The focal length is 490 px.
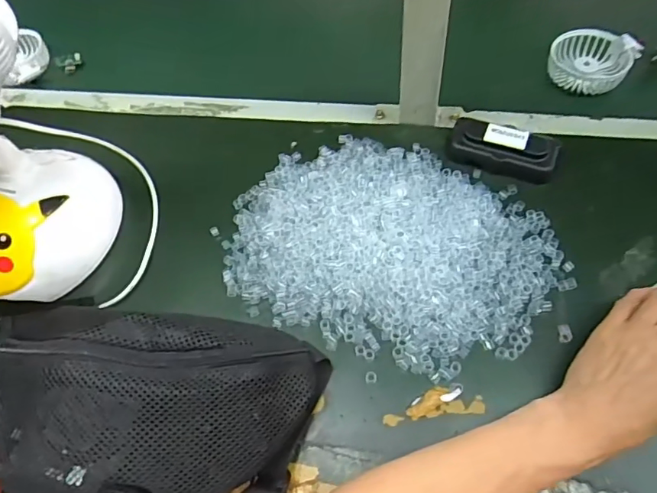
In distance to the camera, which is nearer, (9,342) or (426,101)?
(9,342)

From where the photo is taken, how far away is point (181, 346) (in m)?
0.367

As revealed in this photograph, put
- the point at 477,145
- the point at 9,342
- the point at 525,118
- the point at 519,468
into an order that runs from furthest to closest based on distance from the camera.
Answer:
the point at 525,118 > the point at 477,145 > the point at 9,342 > the point at 519,468

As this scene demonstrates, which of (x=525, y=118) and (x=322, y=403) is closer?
(x=322, y=403)

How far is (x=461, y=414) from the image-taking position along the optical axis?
15.52 inches

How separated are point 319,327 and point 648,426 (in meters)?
0.254

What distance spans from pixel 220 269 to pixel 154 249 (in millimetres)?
76

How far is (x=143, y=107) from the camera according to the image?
620 millimetres

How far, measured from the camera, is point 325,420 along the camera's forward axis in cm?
40.5

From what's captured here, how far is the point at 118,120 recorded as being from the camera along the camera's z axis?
0.604m

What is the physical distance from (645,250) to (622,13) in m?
0.399

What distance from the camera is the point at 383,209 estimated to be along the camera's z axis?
0.473 m

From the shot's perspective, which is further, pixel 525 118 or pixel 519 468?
pixel 525 118

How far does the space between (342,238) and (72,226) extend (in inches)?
10.55

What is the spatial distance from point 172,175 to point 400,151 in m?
0.250

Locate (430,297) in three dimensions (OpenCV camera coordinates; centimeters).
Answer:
(8.8, 4.4, 42.6)

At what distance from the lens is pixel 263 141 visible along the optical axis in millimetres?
558

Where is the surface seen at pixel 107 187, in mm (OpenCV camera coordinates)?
(-235, -63, 525)

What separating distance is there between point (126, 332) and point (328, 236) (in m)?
0.194

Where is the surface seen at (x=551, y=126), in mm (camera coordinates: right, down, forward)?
(243, -130, 535)

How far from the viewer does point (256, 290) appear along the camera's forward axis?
46.0 centimetres

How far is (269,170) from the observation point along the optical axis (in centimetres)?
53.0

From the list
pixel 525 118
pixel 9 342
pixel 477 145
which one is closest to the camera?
pixel 9 342
